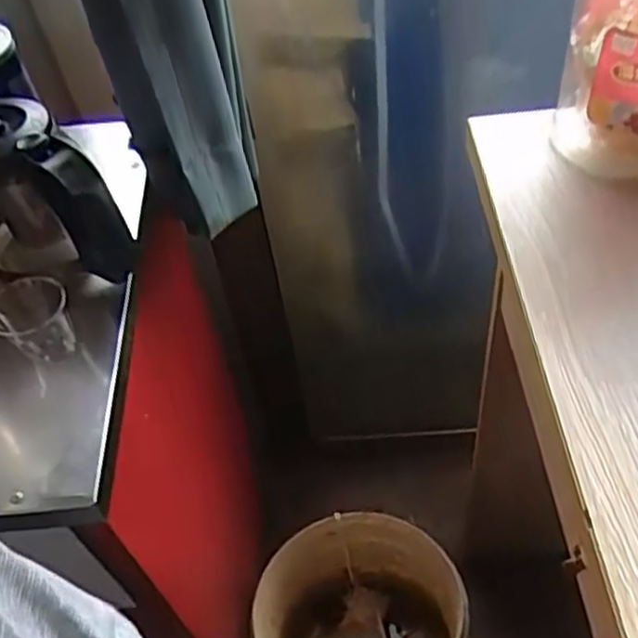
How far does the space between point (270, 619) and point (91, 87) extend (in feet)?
2.161

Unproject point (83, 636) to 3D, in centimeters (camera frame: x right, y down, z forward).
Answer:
(-9.8, 13.2, 30.1)

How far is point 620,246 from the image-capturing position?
54.7 cm

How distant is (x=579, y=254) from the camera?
537 millimetres

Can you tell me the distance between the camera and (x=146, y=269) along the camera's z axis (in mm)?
712

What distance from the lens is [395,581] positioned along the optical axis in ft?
3.434

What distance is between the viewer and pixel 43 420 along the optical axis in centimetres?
55.6

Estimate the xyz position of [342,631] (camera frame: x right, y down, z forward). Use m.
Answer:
(0.033, 0.457, 1.028)

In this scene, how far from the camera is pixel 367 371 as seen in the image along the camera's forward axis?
1.368 metres

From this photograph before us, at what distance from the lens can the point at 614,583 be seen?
346 mm

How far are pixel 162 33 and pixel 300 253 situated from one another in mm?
992

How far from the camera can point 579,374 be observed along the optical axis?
1.422 feet

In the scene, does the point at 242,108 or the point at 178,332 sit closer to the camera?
the point at 242,108

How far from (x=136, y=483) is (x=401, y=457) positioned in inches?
19.74

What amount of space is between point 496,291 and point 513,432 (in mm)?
436

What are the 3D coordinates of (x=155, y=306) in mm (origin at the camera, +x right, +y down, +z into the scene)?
(-159, -8, 763)

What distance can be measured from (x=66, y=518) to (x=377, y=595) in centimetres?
70.3

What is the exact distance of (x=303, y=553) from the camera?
98.9 centimetres

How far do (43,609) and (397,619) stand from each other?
873 millimetres
